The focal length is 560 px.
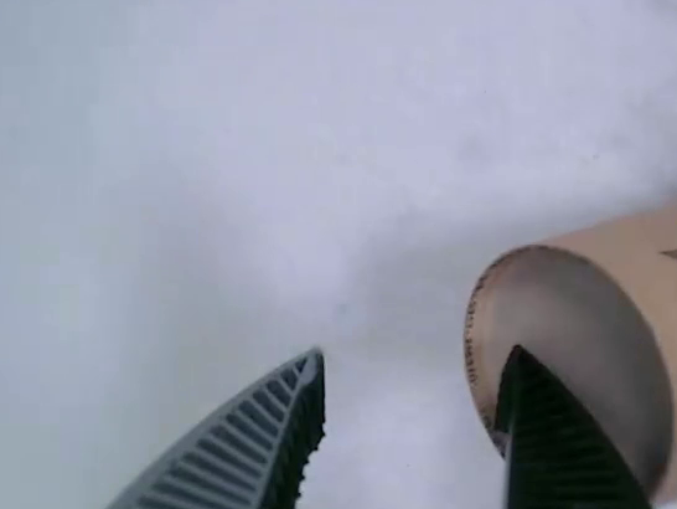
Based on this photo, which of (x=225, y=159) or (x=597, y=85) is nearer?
(x=597, y=85)

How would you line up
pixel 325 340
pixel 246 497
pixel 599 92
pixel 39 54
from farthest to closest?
pixel 39 54 > pixel 325 340 > pixel 599 92 > pixel 246 497

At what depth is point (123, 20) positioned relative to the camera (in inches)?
9.92

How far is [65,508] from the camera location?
0.294m

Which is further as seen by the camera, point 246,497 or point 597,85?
point 597,85

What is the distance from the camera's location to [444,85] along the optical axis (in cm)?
19.7

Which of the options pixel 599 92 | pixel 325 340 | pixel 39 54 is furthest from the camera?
pixel 39 54

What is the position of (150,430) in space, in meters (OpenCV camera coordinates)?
(-0.088, 0.083, 0.266)

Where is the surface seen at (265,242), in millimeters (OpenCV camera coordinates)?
(-30, -5, 232)

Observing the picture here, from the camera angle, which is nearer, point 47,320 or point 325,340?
point 325,340

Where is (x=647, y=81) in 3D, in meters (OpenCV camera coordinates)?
(0.096, -0.054, 0.172)

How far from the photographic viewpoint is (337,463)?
0.743 feet

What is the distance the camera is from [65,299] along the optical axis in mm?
281

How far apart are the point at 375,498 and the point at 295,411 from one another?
5.15 inches

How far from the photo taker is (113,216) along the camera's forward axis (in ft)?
0.866

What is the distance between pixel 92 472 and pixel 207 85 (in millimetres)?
198

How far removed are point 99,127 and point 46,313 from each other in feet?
0.323

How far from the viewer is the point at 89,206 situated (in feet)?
0.883

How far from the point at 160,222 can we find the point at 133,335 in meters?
0.056

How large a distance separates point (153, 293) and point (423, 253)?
12.9cm

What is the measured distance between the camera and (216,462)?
9.4cm

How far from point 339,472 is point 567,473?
0.152 metres

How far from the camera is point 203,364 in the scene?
25.0 cm
